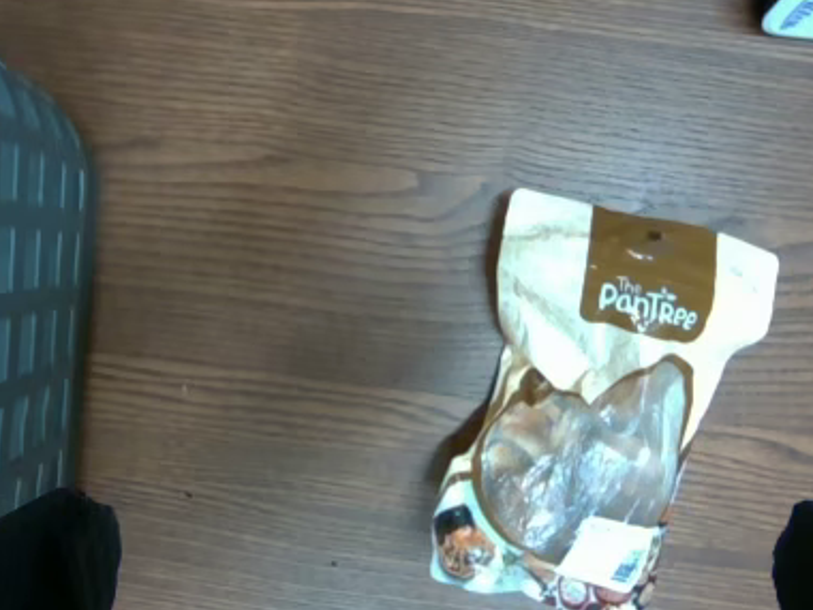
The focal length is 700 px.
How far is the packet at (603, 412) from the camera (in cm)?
37.2
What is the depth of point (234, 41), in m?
0.389
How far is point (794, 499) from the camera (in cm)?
40.1
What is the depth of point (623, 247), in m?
0.358
